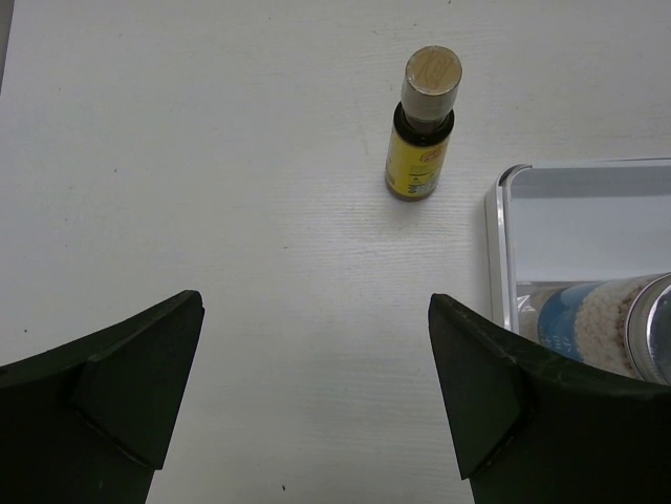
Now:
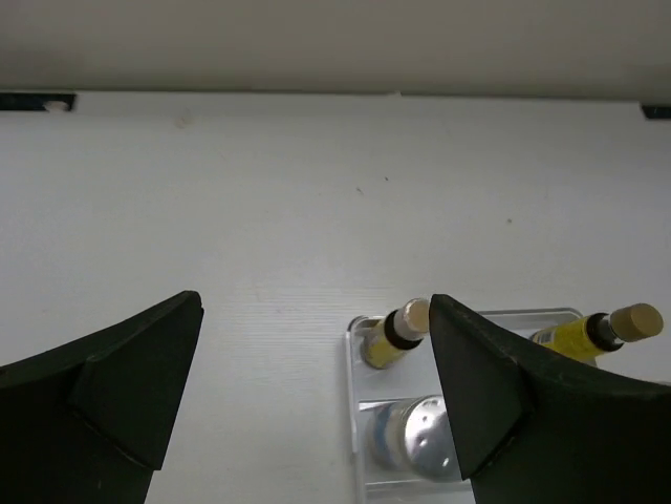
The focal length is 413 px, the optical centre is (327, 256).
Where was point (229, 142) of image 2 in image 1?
out of view
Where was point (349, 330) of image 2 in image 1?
[501, 184]
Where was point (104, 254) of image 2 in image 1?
[172, 103]
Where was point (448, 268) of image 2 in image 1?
[649, 98]
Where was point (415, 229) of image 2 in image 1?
[596, 42]
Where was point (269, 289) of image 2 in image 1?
[381, 137]
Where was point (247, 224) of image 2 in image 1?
[347, 51]
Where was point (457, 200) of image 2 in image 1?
out of view
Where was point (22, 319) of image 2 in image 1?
[92, 184]
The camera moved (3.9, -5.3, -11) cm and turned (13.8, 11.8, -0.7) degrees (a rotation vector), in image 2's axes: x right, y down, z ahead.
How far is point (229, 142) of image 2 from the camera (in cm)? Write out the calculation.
Match in image 1: out of view, so can't triangulate
Depth by eye: about 56.4 cm
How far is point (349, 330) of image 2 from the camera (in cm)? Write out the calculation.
Match in image 1: (501, 184)
Lens distortion: small
With the camera's turn undone = (501, 184) rotated by (-13.8, -11.8, 0.7) degrees = (406, 287)
Parallax in x = 406 - 349 = 57 px
Pixels from centre = 406 - 327 = 79 px
Depth = (focal length * move right - pixels from centre * move ahead) / parallax = (413 * 3.9 - 79 * (-11)) / 57 = (1610.7 - (-869)) / 57 = 2479.7 / 57 = 43.5 cm
